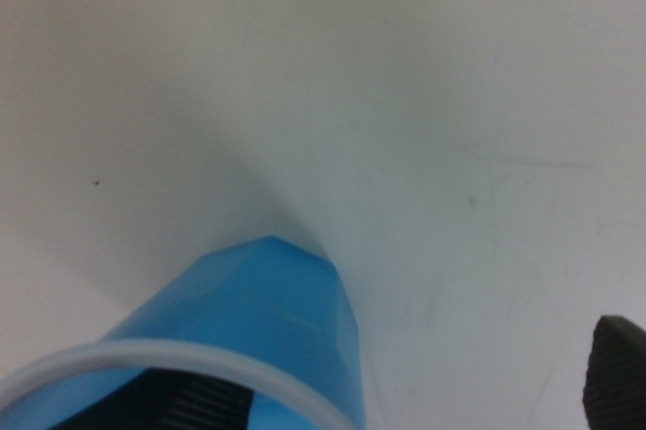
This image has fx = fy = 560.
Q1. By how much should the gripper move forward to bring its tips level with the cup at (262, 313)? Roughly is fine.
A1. 0.01 m

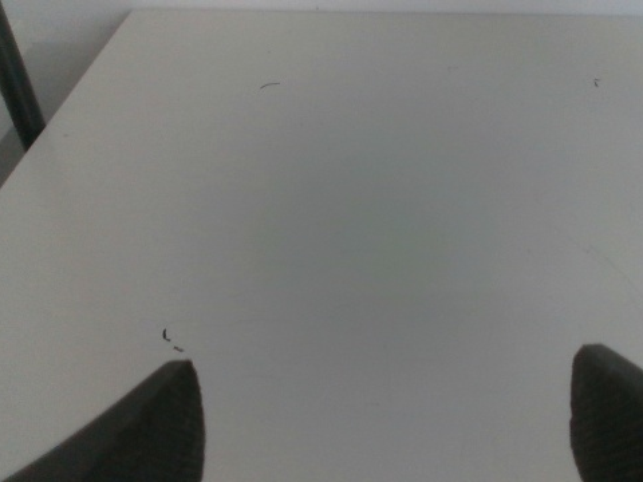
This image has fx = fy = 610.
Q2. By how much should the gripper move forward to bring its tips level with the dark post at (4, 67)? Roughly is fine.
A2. 0.29 m

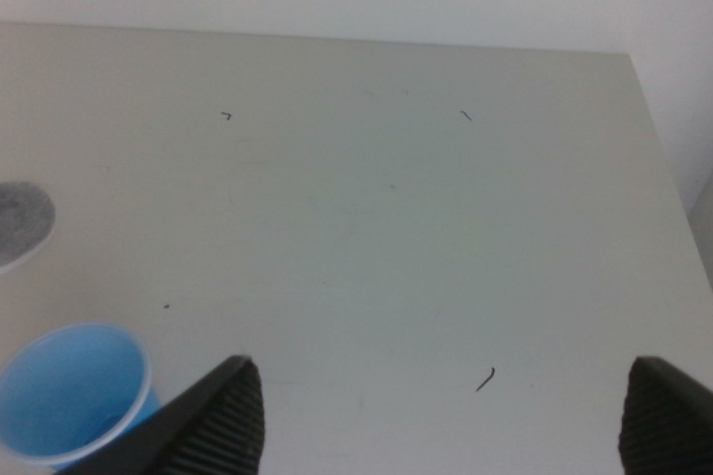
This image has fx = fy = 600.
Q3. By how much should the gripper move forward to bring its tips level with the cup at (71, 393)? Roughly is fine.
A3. 0.16 m

